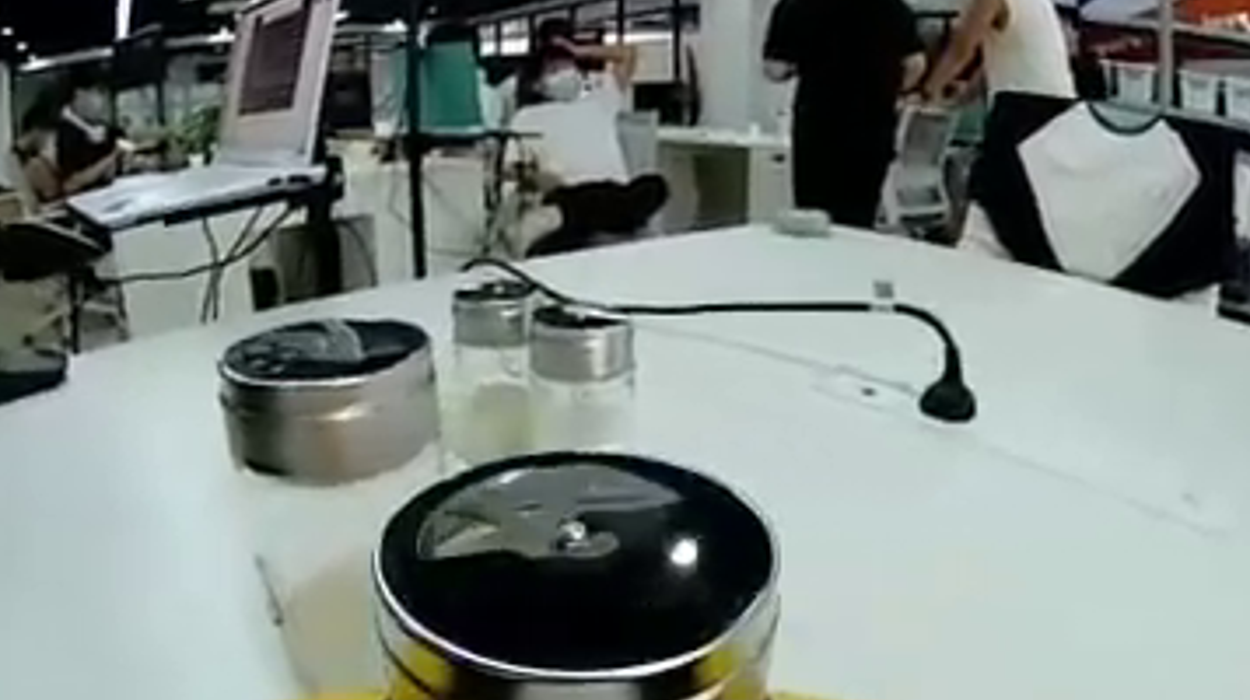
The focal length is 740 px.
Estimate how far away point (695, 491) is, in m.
0.10
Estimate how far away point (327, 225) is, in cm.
92.5
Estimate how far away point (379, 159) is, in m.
2.06
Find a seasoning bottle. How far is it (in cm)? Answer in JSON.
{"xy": [572, 600], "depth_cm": 8.3}
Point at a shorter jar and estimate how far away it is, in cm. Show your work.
Position in the image: (579, 351)
Endpoints: (530, 378), (632, 378)
Size in the image = 632 - 530 = 102 px
True size ~ 4.2 cm
Distance from the camera = focal length * true size / size in the image = 740 * 4.2 / 102 = 30.5 cm
